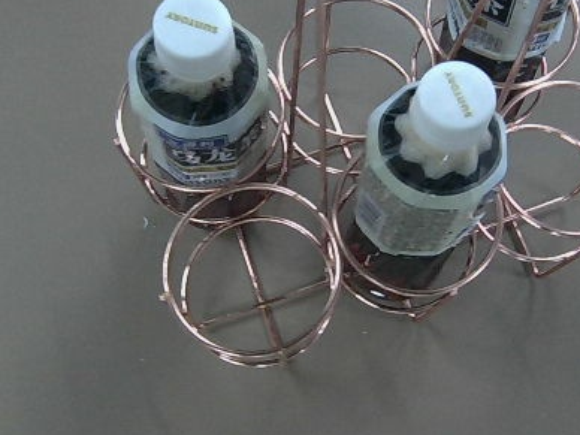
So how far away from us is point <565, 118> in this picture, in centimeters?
48.8
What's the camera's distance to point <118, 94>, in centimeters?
49.5
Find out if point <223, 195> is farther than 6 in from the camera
Yes.
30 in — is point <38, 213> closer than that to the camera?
Yes.
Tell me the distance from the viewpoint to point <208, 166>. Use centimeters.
33.4
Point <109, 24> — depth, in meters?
0.512
